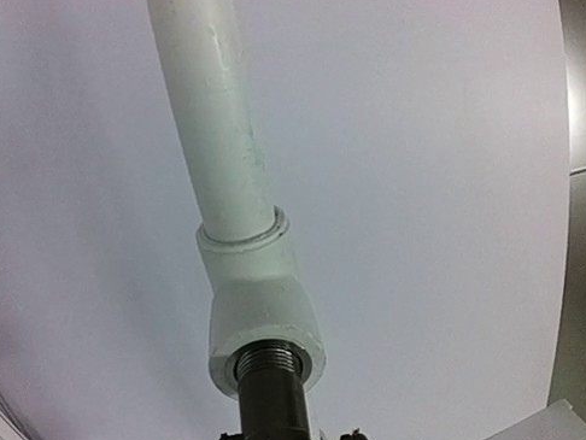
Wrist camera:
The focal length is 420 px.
Question: Is the spot at 182,163 more in the foreground than the fitting at 264,316? Yes or no?
Answer: no

Question: What distance separates the spot at 473,259 from the camera? Measure in cm. A rough figure will do.
Answer: 58

Question: At what distance from the camera does the spot at 433,258 appear? Measure in cm. A rough figure will do.
Answer: 56

